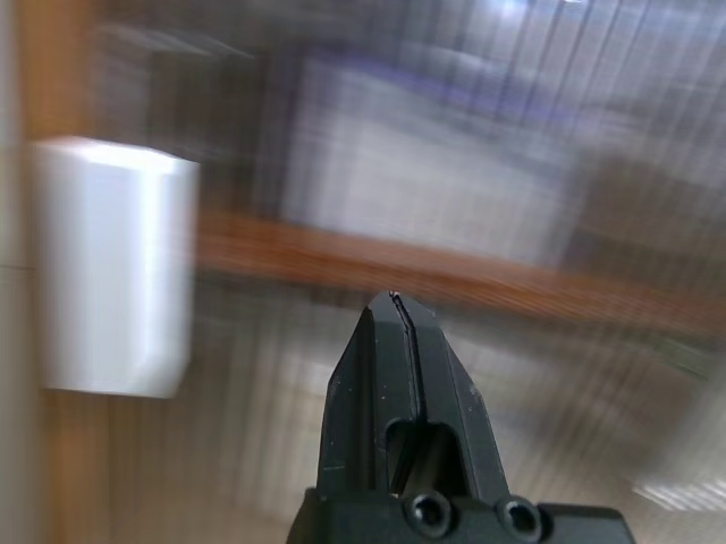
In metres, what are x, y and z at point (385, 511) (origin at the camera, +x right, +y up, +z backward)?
(0.003, -0.028, -0.053)

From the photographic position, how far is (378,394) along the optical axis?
0.231 feet

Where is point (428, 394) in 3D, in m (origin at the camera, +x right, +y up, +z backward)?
(0.011, -0.019, -0.072)

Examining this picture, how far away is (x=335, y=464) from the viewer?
0.213 feet

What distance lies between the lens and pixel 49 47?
0.122 metres

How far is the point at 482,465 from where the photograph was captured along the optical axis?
0.064m

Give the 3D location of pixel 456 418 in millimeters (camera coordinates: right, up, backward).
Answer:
(14, -22, -68)

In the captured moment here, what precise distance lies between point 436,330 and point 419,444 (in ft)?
0.081

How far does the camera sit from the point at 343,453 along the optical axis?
0.065 m

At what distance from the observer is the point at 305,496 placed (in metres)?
0.062

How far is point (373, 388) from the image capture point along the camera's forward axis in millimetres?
72

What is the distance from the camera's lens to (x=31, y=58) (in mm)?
120

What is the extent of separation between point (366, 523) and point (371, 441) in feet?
0.043

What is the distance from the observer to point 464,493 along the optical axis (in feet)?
0.206
